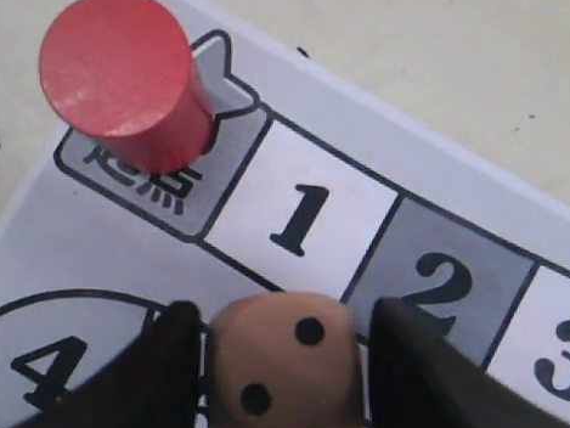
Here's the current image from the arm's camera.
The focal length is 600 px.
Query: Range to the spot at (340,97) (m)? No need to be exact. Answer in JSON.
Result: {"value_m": 0.19}
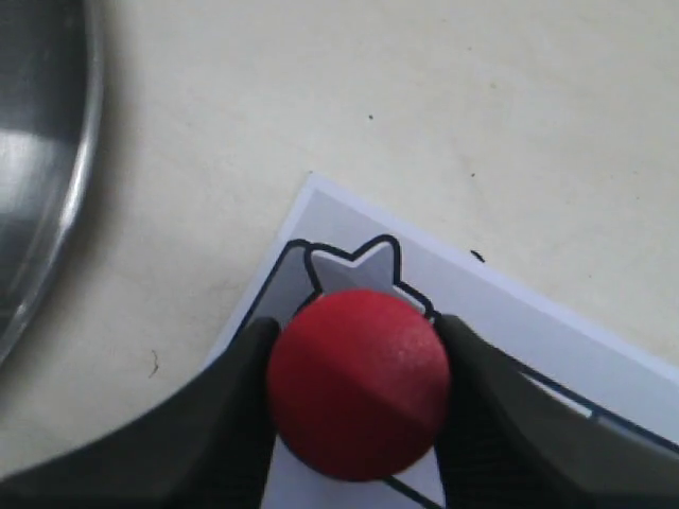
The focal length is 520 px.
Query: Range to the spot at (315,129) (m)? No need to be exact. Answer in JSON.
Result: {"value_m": 0.16}
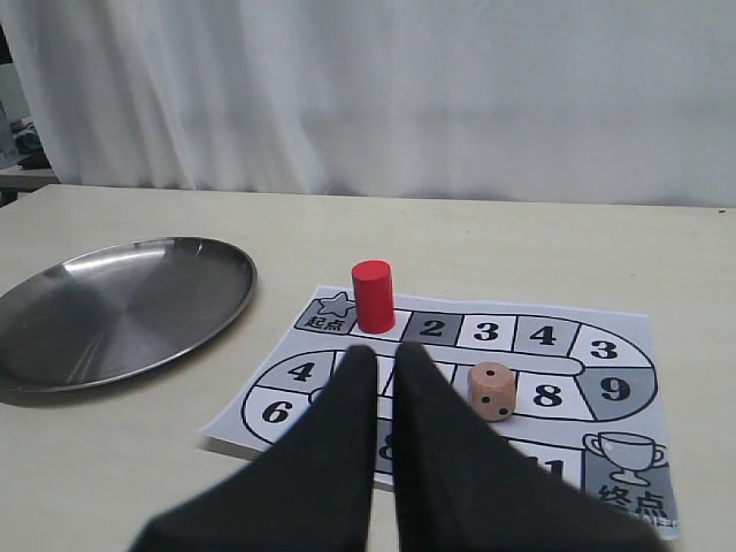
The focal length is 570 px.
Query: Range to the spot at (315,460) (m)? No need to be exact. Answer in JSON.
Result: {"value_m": 0.07}
